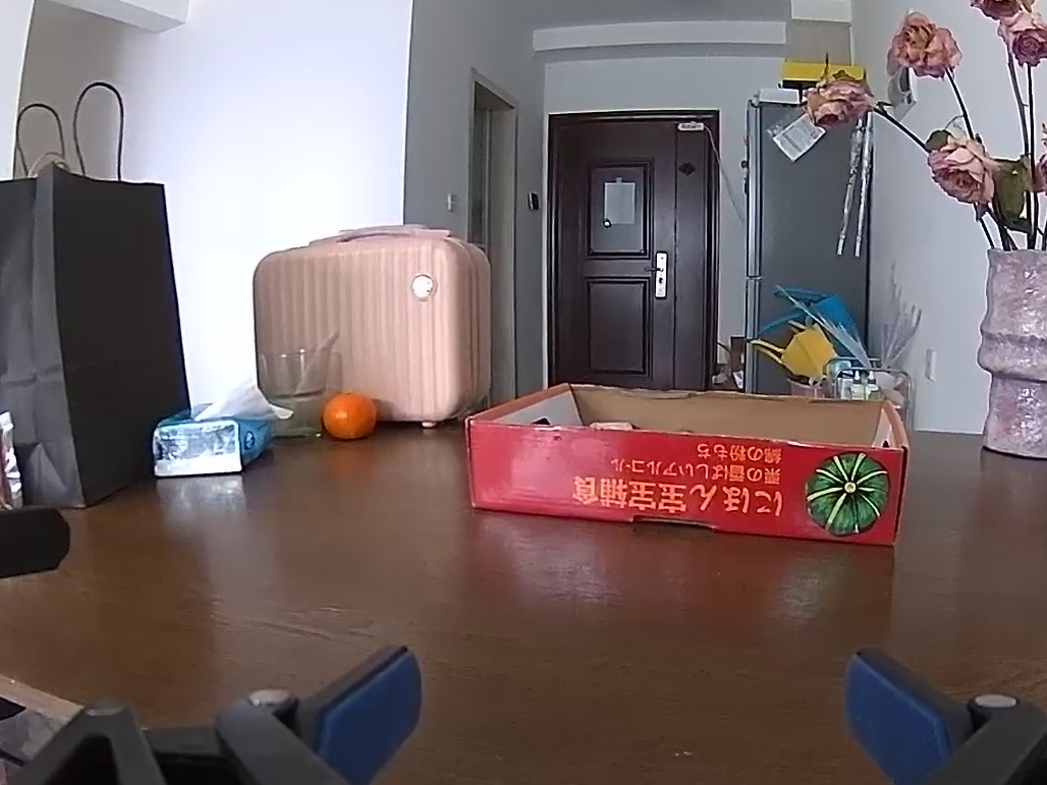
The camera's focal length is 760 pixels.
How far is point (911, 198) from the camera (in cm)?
239.1
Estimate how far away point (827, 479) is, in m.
0.512
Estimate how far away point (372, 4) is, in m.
2.736
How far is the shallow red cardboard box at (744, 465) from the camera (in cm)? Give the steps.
Physical span ≈ 32.6 cm
Opposite edges: (466, 448), (904, 475)
Span in pixels = sqrt((904 - 466)^2 + (475 - 448)^2) = 439 px
Depth = focal length * physical span / span in pixels = 760 * 32.6 / 439 = 56.4 cm
